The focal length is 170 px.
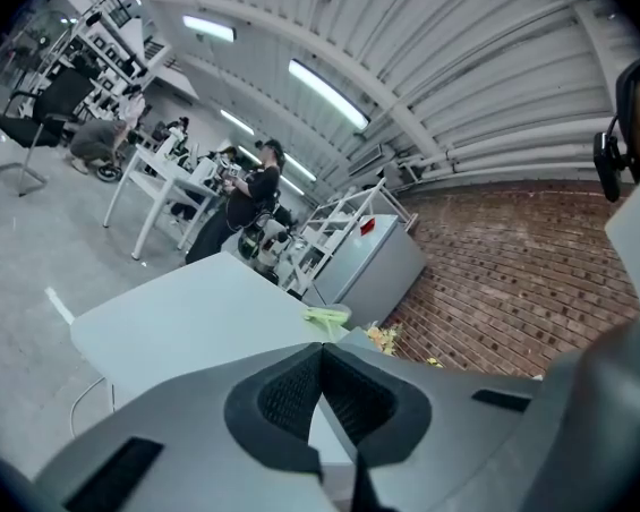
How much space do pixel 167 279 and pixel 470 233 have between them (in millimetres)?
1897

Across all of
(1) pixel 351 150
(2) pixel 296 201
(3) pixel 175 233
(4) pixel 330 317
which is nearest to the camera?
(4) pixel 330 317

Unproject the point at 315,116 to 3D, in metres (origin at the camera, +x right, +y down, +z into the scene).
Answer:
(-0.083, -2.652, 2.725)

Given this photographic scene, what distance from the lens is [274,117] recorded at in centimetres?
326.9

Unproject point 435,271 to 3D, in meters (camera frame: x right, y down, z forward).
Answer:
(1.017, 0.132, 1.341)

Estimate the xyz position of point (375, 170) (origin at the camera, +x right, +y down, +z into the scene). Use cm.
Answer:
(92.4, -143.1, 262.1)

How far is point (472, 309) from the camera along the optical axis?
35.29 inches

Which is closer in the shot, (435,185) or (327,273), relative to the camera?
(327,273)

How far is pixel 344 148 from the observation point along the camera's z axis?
3170 millimetres

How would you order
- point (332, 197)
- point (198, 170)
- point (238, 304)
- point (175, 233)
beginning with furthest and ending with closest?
point (332, 197) → point (175, 233) → point (198, 170) → point (238, 304)

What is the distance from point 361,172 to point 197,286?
3412 millimetres

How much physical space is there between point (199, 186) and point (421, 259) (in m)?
2.181

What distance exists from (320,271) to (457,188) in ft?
6.183

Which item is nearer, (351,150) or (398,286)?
(398,286)

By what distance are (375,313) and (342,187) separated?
12.936 feet

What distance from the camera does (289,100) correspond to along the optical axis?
8.573ft

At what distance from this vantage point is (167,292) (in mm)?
252

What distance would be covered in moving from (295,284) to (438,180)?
2.337 m

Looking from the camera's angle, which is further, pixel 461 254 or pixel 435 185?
pixel 435 185

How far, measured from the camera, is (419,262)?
1.357 meters

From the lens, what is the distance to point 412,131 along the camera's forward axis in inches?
63.71

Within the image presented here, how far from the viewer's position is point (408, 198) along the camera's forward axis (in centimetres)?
239.0

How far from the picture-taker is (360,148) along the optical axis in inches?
113.12
